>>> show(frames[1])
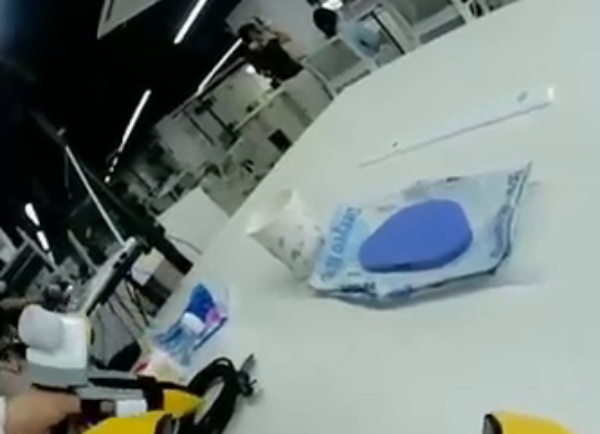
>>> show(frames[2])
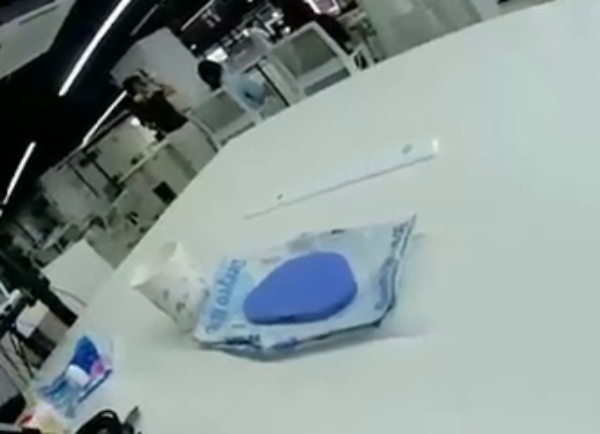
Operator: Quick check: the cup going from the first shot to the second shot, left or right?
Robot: left
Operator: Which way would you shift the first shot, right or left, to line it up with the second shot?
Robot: left
